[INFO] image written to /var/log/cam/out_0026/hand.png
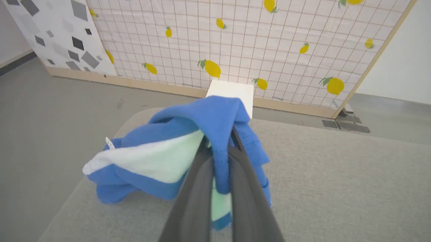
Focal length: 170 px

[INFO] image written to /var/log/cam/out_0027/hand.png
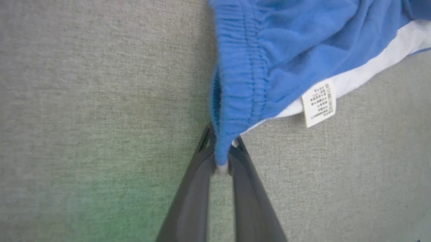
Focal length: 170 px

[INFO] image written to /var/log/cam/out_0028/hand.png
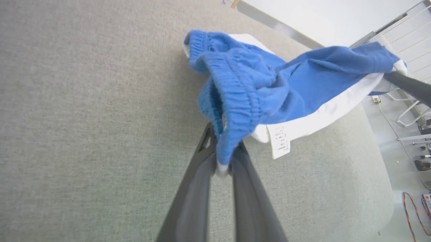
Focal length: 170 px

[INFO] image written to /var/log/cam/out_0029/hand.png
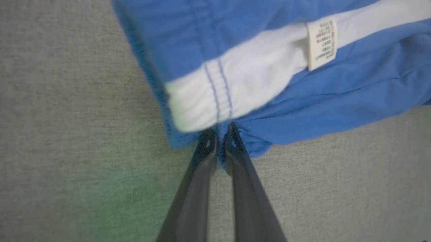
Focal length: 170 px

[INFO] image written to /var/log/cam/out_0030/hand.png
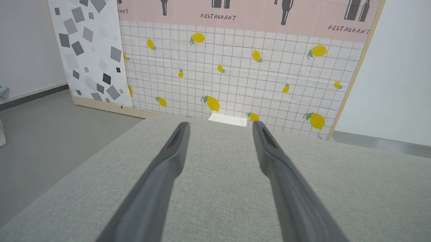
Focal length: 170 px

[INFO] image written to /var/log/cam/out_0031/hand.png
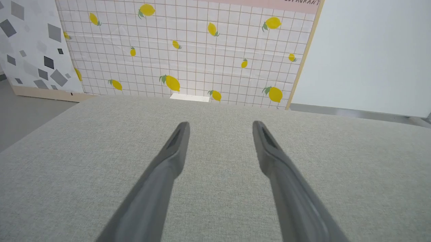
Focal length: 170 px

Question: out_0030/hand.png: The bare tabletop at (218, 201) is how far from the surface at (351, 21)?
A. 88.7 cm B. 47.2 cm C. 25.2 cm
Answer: A.

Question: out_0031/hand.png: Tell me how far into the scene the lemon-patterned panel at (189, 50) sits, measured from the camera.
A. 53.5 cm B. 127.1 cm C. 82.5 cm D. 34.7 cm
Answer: C.

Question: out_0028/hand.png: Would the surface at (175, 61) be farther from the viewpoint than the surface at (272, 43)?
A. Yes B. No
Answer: B.

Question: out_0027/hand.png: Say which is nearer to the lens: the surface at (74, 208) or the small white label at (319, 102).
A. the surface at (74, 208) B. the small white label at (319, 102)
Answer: A.

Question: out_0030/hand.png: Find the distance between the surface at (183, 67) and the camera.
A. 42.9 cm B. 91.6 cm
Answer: B.

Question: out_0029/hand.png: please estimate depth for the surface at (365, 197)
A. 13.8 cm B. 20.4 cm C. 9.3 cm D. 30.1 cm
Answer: A.

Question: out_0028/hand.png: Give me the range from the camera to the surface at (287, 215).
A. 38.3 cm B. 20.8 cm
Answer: B.

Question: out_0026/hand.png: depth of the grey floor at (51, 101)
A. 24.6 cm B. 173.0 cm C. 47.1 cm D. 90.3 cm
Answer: D.

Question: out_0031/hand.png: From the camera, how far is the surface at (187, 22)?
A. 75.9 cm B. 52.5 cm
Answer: A.

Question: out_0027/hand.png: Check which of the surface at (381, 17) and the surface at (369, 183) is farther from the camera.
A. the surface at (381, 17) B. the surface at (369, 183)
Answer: B.

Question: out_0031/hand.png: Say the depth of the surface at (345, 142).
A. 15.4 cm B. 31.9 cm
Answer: B.

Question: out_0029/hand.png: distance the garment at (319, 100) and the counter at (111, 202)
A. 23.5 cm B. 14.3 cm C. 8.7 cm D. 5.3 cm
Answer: B.

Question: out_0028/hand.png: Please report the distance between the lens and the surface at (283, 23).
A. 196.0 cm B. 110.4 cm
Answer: B.

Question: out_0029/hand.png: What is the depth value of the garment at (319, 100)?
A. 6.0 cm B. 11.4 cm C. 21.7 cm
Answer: B.

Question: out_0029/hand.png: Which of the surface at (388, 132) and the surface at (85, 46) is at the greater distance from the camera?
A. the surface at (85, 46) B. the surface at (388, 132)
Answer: B.

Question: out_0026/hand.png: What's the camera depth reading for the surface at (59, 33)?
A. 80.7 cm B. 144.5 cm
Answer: A.

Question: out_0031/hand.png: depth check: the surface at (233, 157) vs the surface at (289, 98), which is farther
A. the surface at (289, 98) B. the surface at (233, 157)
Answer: A.

